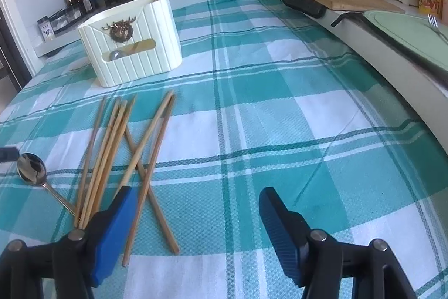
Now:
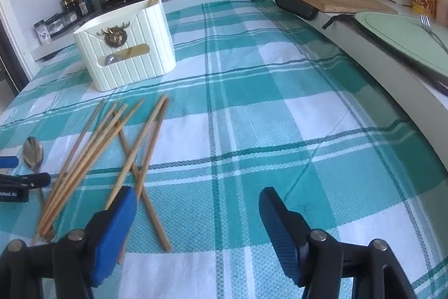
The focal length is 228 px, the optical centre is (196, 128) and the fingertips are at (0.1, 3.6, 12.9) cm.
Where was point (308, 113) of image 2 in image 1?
[318, 111]
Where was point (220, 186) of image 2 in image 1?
[230, 186]
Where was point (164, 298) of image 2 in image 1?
out of view
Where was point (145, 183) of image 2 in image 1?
[152, 182]
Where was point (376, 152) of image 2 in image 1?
[388, 152]
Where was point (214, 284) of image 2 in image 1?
[224, 288]
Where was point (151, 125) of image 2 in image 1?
[158, 122]
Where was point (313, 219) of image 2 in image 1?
[326, 220]
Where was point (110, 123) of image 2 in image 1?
[115, 119]
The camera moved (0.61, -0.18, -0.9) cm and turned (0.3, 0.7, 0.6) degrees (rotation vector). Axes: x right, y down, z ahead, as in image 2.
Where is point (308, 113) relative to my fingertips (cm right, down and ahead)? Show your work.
Same point in image 1: (318, 111)
Lens distortion: too large to triangulate
Depth by eye ≈ 24.8 cm
Right of the camera ≈ 13.3 cm
Down from the camera ≈ -1.8 cm
Offset = (right, down, depth) - fingertips = (13.3, -1.8, 24.8) - (0.1, 3.6, 12.9) = (13.2, -5.4, 11.9) cm
Between the fingers? no
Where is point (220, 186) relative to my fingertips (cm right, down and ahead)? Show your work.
Same point in image 1: (230, 186)
Lens distortion: small
Without the rotation = (230, 186) rotated by (-0.3, -0.7, -0.6) degrees = (228, 187)
Shift in x = 228 - 220 = 8 px, too small to triangulate
Depth by eye ≈ 20.3 cm
Right of the camera = (x - centre x) × depth / focal length = (220 - 196) × 20.3 / 228 = 2.1 cm
Down from the camera = (y - centre y) × depth / focal length = (186 - 128) × 20.3 / 228 = 5.2 cm
Offset = (right, down, depth) - fingertips = (2.1, 5.2, 20.3) - (0.1, 3.6, 12.9) = (2.0, 1.6, 7.4) cm
Between the fingers? no
